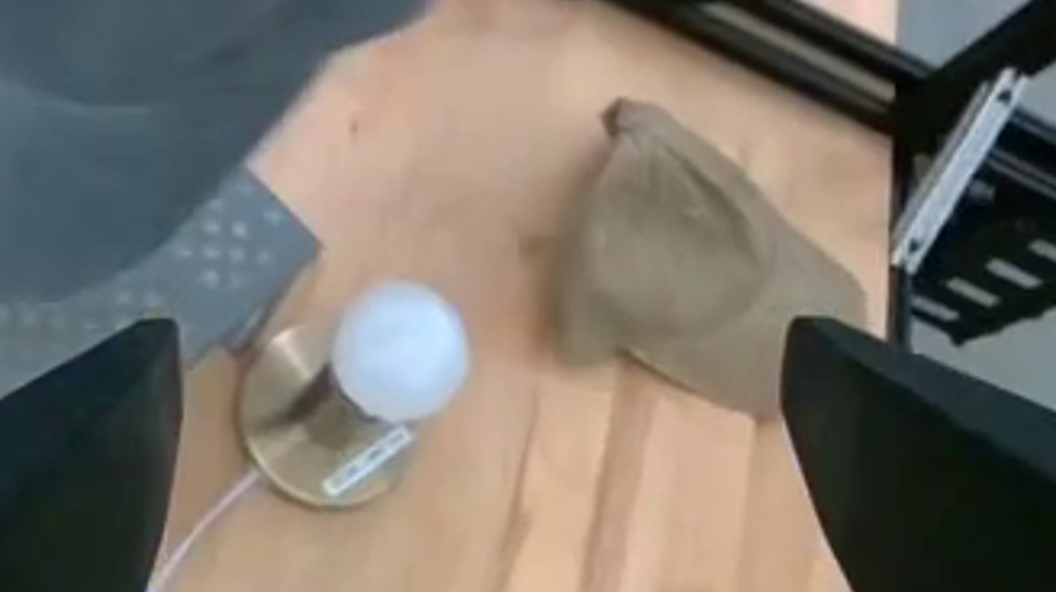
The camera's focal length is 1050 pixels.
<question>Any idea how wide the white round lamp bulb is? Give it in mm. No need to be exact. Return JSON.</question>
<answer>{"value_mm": 57}</answer>
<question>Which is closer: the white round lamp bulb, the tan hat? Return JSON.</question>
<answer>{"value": "white round lamp bulb"}</answer>
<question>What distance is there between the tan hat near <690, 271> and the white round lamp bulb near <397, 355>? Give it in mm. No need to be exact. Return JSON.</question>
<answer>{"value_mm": 249}</answer>
